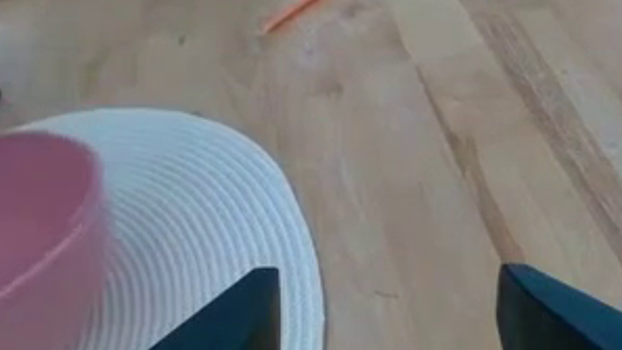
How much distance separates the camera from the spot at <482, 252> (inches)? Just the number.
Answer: 13.1
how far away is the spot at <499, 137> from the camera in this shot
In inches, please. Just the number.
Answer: 14.7
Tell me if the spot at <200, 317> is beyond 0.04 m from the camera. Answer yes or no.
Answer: Yes
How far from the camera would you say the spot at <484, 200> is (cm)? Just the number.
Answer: 34.7
